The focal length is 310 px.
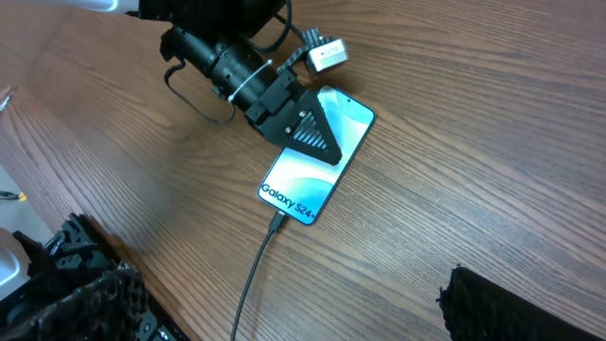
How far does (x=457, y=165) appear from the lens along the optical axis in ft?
1.074

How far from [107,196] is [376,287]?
43.6cm

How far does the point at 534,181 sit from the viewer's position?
0.983ft

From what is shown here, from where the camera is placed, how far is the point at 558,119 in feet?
1.007

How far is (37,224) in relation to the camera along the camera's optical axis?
21.34 inches

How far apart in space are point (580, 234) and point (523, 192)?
0.183ft

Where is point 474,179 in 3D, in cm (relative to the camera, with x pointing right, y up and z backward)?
(18.1, -1.1, -31.8)

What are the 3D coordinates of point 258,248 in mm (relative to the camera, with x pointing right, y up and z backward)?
(-53, -98, -380)

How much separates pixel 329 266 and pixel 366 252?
46mm

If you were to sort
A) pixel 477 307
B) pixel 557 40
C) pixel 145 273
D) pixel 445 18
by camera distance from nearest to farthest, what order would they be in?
pixel 477 307 < pixel 557 40 < pixel 445 18 < pixel 145 273

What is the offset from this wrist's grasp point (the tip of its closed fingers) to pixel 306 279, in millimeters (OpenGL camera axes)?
(7, -91, -255)

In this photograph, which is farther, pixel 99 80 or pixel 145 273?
pixel 99 80

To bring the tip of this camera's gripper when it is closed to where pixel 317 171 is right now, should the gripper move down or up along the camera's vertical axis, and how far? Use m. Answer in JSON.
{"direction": "up", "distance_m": 0.032}

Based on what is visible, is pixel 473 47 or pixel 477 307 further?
pixel 473 47

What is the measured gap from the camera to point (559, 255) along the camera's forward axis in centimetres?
27.8

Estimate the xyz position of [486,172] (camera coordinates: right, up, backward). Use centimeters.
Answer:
(19.2, -0.4, -31.6)

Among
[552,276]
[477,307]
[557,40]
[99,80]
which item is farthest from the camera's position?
[99,80]

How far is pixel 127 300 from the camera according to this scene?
83mm

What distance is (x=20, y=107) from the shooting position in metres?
0.657

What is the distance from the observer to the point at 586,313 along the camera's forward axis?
262 millimetres

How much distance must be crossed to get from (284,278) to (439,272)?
6.64 inches

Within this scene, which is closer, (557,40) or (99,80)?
(557,40)

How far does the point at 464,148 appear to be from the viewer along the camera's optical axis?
330 millimetres

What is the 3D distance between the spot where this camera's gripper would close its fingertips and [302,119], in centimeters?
23.4

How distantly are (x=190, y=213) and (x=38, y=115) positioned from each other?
18.31 inches

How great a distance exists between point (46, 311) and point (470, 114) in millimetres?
375

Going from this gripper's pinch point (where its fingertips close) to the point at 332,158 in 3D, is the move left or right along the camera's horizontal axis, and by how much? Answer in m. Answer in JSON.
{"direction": "right", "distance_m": 0.035}
